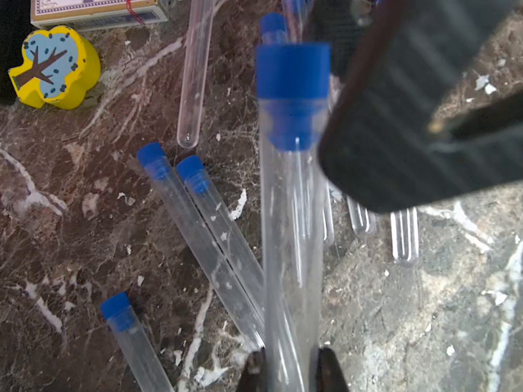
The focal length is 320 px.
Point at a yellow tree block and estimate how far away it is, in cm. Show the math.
Location: (54, 66)
Edge pixels: (22, 53), (91, 87)
Size in the image = √((91 - 22)² + (87 - 53)²) = 77 px
Actual size ≈ 4.9 cm
Depth = focal length × actual size / size in the image = 320 × 4.9 / 77 = 20.4 cm
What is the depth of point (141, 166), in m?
0.217
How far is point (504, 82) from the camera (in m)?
0.194
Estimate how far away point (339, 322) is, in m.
0.194
